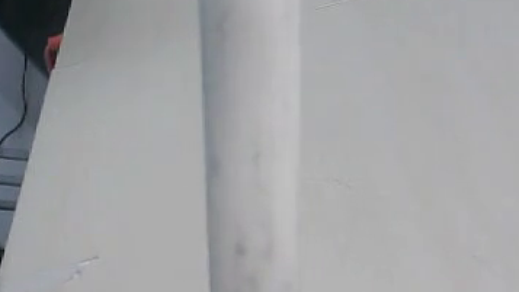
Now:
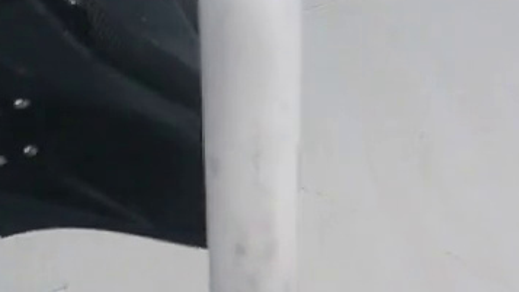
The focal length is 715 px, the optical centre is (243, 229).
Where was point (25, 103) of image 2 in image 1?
moved
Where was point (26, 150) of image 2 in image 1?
moved
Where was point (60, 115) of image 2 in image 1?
moved
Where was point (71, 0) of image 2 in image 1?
moved
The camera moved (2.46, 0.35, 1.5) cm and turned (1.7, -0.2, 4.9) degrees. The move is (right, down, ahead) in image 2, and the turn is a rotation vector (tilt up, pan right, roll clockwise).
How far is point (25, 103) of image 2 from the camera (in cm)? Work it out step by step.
In image 1: it moved, so can't triangulate
Estimated depth ≈ 17.1 cm
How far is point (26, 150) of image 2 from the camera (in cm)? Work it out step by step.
In image 1: it moved, so can't triangulate
Estimated depth ≈ 17.6 cm
